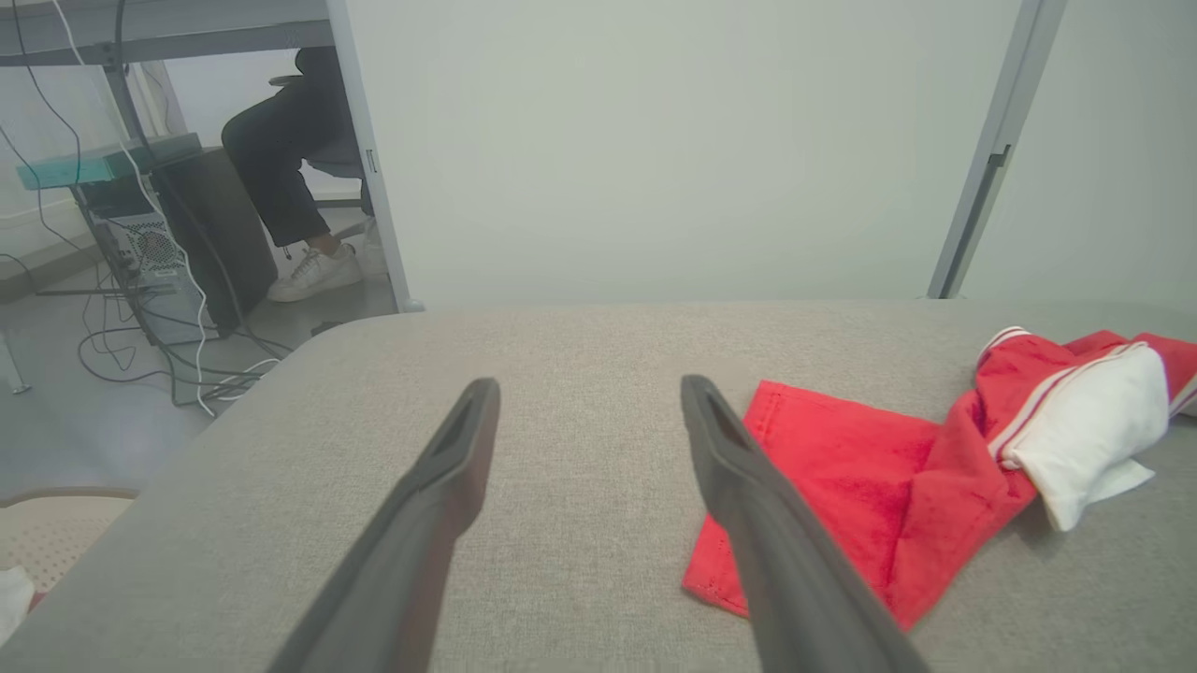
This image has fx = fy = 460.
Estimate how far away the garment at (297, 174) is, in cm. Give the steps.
Physical size ≈ 42.0 cm
Edge pixels: (277, 92), (313, 236)
Apparent size = √((313 − 277)² + (236 − 92)²) = 148 px
Distance = focal length × physical size / apparent size = 460 × 42.0 / 148 = 130.5 cm
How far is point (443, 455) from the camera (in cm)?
7.9
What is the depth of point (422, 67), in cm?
66.4
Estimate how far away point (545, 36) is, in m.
0.643
